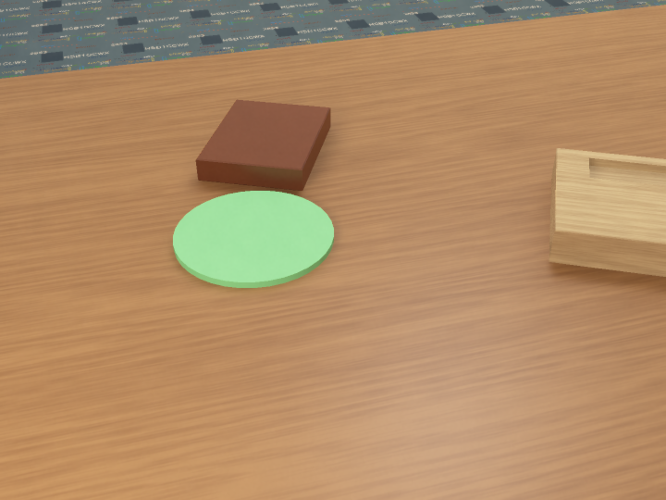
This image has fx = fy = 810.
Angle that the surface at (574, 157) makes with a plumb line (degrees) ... 90°
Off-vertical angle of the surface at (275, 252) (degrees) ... 90°
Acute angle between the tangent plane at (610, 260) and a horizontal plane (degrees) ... 90°
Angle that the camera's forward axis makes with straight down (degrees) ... 54°
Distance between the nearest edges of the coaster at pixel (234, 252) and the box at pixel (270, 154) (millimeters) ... 9 mm
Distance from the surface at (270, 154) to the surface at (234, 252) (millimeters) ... 94 mm
